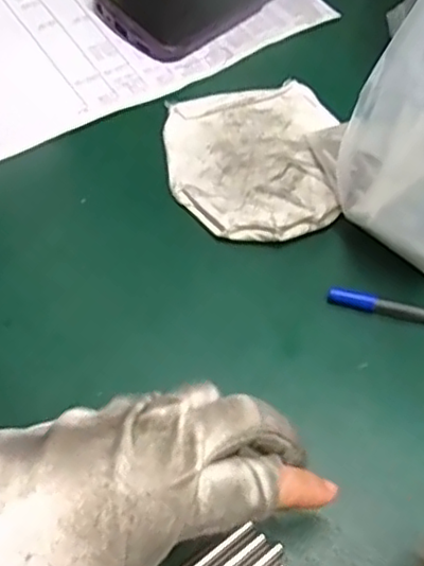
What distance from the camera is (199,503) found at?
229 millimetres

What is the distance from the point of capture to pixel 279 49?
478mm

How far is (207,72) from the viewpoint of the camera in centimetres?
46.6

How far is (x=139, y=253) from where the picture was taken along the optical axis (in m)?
0.381

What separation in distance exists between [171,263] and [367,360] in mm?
118

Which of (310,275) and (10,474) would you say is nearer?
(10,474)

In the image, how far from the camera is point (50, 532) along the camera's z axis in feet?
0.703

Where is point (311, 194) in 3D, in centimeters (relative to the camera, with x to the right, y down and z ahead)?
(5.5, -4.9, 38.1)

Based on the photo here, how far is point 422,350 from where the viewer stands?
0.339m

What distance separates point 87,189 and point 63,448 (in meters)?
0.201

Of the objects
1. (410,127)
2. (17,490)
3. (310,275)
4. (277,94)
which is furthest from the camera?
(277,94)

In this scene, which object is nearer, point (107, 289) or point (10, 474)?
point (10, 474)

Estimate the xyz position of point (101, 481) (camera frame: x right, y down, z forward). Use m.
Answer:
(-0.036, 0.066, 0.225)

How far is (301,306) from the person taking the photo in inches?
13.96

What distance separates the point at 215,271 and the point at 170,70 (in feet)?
0.542

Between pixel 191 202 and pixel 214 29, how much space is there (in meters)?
0.155

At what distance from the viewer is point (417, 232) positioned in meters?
0.339

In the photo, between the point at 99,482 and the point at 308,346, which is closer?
the point at 99,482

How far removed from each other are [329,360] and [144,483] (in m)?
0.138

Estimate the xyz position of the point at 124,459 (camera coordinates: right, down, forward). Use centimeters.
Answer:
(-3.0, 6.0, 23.2)

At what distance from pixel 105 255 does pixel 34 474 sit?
174mm

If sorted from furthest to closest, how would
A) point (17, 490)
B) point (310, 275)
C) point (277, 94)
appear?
point (277, 94) > point (310, 275) > point (17, 490)

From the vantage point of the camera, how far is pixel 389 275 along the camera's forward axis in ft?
1.214
